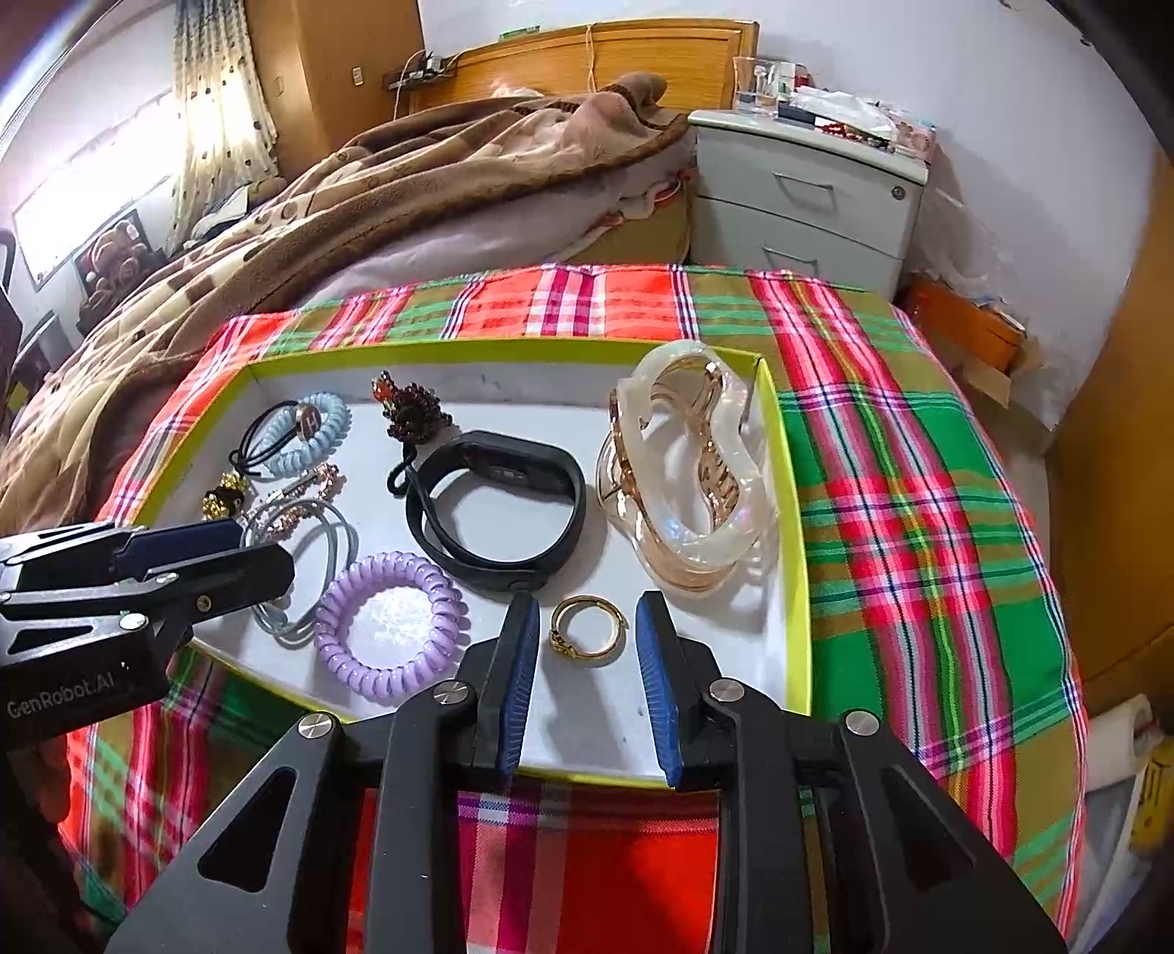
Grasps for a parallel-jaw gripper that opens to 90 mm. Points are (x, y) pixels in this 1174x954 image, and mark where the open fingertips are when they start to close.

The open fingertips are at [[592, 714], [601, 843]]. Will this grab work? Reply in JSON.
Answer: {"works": true}

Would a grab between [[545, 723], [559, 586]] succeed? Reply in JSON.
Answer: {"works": false, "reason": "misses"}

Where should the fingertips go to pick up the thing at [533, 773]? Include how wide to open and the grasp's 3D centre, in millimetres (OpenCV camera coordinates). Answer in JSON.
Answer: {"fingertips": [[586, 823], [595, 735]], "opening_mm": 25, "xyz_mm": [2, 75, 102]}

